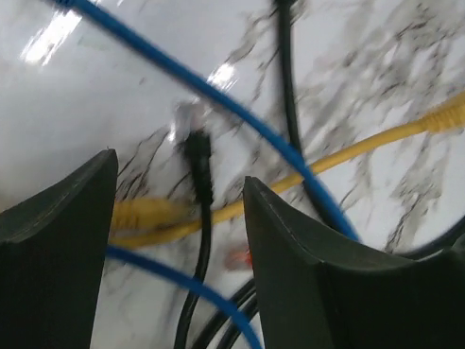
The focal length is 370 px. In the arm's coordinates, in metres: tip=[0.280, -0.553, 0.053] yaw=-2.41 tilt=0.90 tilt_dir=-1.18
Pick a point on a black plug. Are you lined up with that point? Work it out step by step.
Black plug: pixel (197, 148)
Spot straight below the gripper: (163, 178)
Gap right in the picture ≈ 0.013 m
Gap up in the picture ≈ 0.013 m
Picture right, in the arm's axes = (cos(yaw), sin(yaw)) = (cos(-2.41), sin(-2.41)) = (-0.744, -0.668)
Picture up, in the arm's axes = (-sin(yaw), cos(yaw)) = (0.668, -0.744)
Move = gap right × picture right + gap up × picture up = 0.013 × (-0.744, -0.668) + 0.013 × (0.668, -0.744) = (-0.001, -0.018) m
Target = tip + move = (0.280, -0.553) + (-0.001, -0.018) = (0.279, -0.571) m
Distance to move = √((-0.001)² + (-0.018)²) = 0.018 m
Lined up (within 0.02 m)? 0.018 < 0.02, so yes
